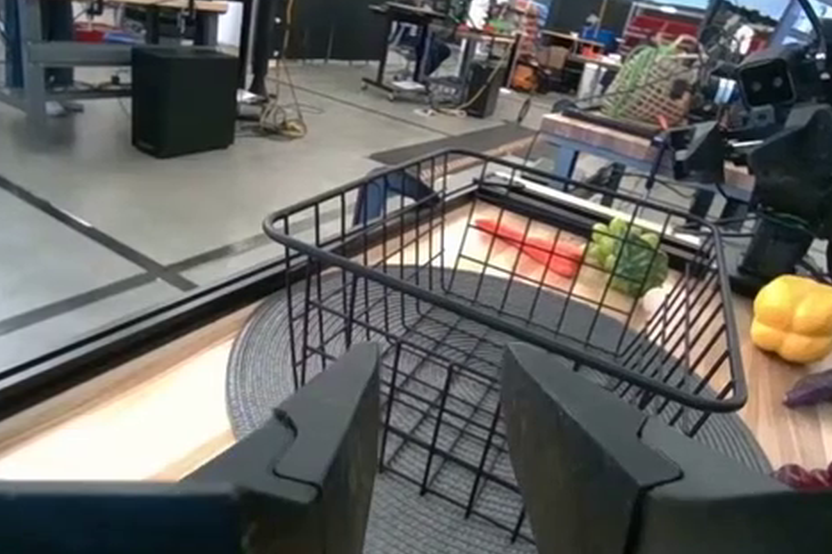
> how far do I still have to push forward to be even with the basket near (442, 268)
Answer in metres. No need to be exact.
Approx. 0.43 metres.
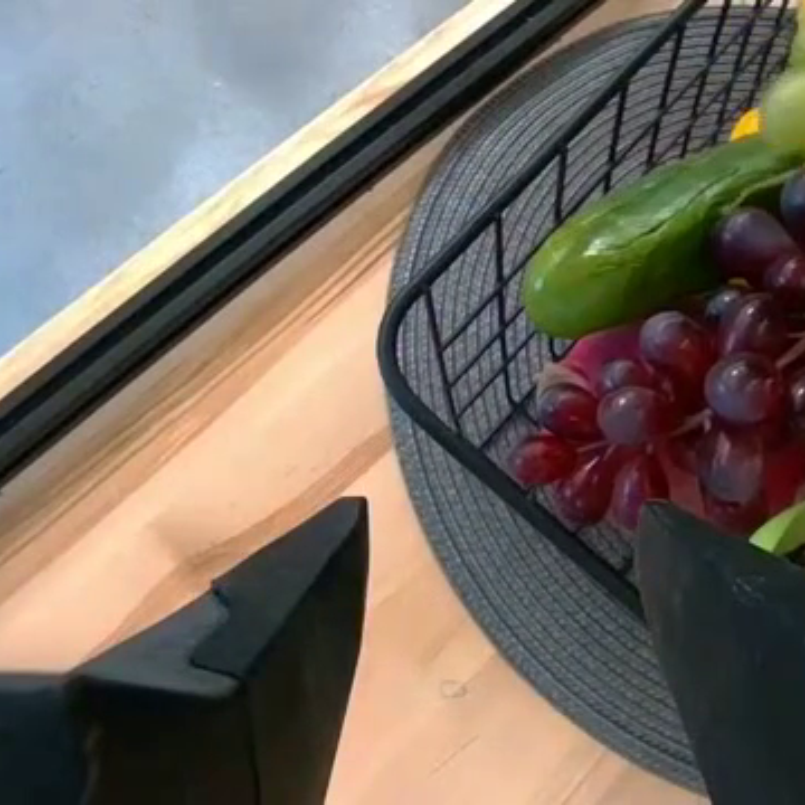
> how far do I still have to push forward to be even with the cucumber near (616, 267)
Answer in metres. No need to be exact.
Approx. 0.12 metres.
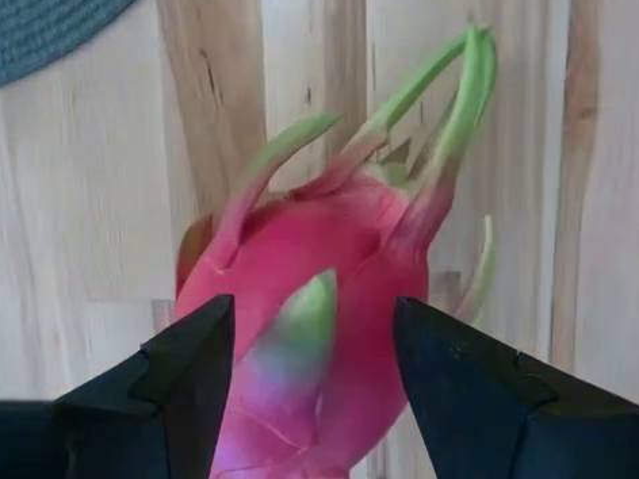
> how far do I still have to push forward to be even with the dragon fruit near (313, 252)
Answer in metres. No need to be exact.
Approx. 0.02 metres.
